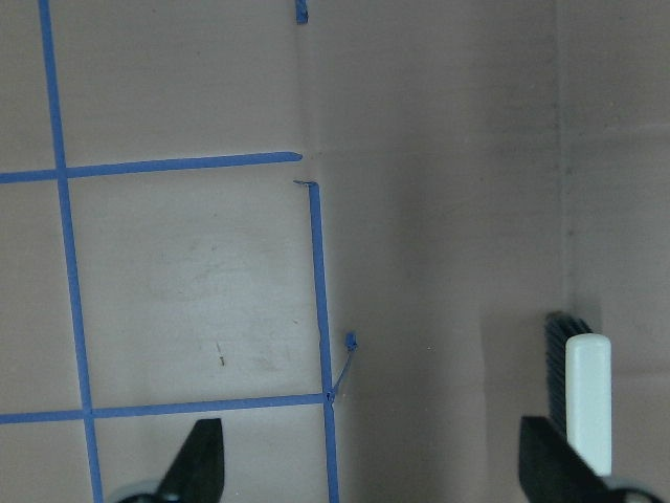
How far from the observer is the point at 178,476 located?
0.112 meters

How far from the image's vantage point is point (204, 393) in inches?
18.95

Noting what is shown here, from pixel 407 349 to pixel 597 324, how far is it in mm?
188

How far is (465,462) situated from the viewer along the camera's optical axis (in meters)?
0.487

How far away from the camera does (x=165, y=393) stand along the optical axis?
0.481m

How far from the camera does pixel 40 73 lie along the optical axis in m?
0.457

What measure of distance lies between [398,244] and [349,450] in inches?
8.31

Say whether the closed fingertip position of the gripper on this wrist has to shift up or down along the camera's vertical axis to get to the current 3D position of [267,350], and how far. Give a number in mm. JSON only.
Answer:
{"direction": "down", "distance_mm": 38}

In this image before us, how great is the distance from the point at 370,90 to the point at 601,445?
0.382 metres

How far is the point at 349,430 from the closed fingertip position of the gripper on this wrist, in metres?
0.345

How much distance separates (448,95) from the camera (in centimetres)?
45.9

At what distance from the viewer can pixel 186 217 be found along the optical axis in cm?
46.8

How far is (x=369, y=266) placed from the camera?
0.472m

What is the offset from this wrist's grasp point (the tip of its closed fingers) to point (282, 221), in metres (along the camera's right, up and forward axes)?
(-0.066, 0.088, 0.308)

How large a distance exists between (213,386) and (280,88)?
0.296m

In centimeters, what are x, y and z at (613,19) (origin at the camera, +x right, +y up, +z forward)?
(25.9, 22.0, 45.3)

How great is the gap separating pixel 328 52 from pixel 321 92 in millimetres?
37

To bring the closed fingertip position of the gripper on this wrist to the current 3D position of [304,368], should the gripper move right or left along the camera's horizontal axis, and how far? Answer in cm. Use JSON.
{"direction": "left", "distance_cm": 4.6}

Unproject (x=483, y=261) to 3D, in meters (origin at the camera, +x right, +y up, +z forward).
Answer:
(0.141, -0.008, 0.471)

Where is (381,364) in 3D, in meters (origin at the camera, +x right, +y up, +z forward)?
(0.043, -0.109, 0.479)

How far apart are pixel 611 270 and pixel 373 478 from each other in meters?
0.312

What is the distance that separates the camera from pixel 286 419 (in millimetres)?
483
